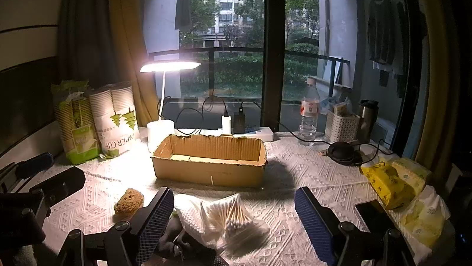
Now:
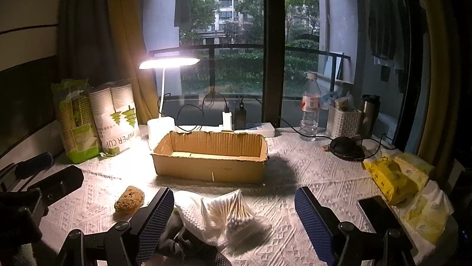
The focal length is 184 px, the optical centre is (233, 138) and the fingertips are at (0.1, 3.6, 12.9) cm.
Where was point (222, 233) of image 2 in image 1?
[221, 236]
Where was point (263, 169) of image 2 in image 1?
[261, 173]
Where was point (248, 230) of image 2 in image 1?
[246, 233]
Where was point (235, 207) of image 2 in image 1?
[234, 210]
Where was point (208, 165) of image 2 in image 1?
[207, 169]
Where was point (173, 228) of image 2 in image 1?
[172, 230]
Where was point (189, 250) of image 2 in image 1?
[189, 252]
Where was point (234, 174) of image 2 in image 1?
[233, 178]
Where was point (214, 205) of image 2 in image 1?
[213, 208]
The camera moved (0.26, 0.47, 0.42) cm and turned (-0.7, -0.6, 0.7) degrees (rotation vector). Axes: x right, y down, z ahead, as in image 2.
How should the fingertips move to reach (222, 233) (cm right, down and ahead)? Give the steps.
In image 1: (221, 236)
Lens distortion: too large to triangulate
Depth by eye ≈ 26.7 cm
Right of the camera ≈ -1.8 cm
Down from the camera ≈ 15.3 cm
From the fingertips = (right, down, depth) - fingertips = (-1.8, 15.3, 26.7) - (0.1, 3.6, 12.9) = (-1.9, 11.7, 13.8) cm
Between the fingers? no
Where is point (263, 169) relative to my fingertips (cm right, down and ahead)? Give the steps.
In image 1: (261, 173)
Lens distortion: small
Without the rotation = (261, 173) rotated by (0.7, 0.6, -0.7) degrees = (263, 170)
Shift in y = 170 - 169 = 1 px, too small to triangulate
Depth by eye ≈ 37.4 cm
Right of the camera = (x - centre x) · depth / focal length = (263 - 233) · 37.4 / 184 = 6.1 cm
Down from the camera = (y - centre y) · depth / focal length = (169 - 138) · 37.4 / 184 = 6.3 cm
From the fingertips = (right, down, depth) - fingertips = (6.1, 6.3, 37.4) - (0.1, 3.6, 12.9) = (6.0, 2.7, 24.5) cm
Between the fingers? no
